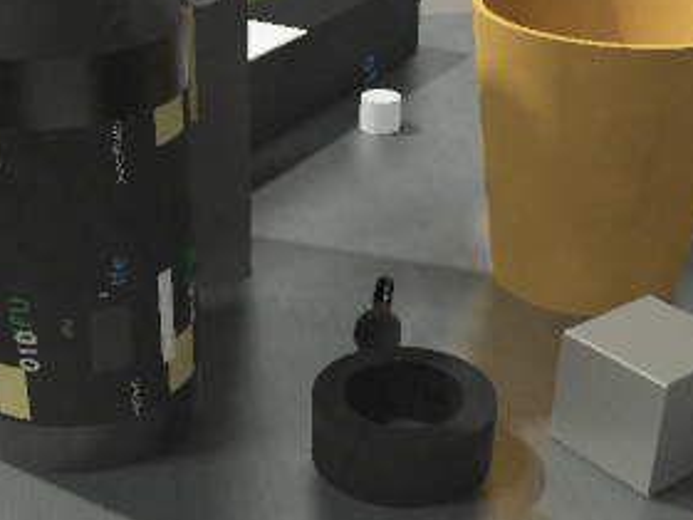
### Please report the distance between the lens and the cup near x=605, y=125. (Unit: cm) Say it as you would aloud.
Thirty-six centimetres

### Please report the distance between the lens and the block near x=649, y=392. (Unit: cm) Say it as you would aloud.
Thirty-one centimetres

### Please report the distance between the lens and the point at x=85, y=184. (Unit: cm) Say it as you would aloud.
Twenty-eight centimetres

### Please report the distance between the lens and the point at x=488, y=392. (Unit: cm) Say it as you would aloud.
Thirty-three centimetres

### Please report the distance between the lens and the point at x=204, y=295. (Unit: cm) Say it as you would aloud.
Forty-one centimetres

